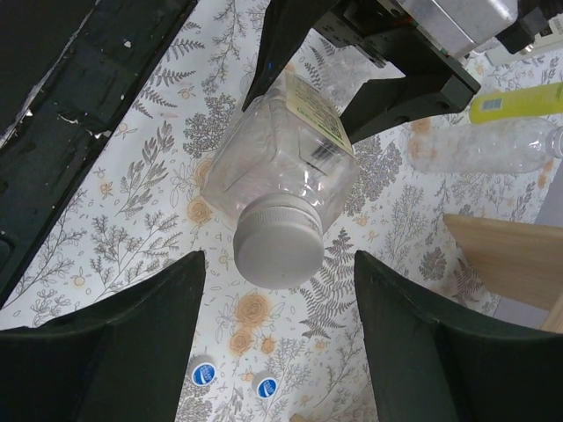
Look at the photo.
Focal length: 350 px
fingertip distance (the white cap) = 0.9 centimetres.
